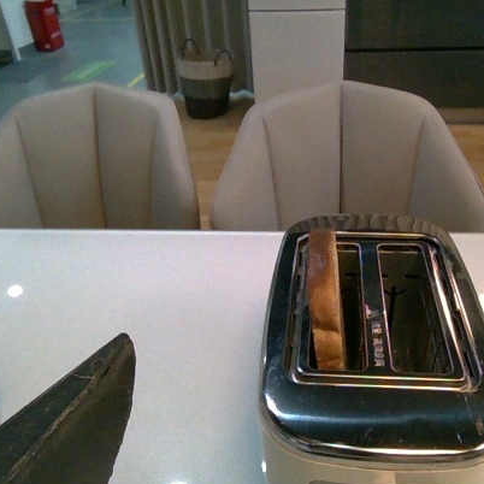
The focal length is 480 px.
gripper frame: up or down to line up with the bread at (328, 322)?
down

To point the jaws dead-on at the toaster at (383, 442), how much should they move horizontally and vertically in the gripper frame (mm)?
41 mm right; 147 mm down

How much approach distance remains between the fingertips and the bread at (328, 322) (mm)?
about 165 mm

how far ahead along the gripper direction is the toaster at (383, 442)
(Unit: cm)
about 9.2 cm

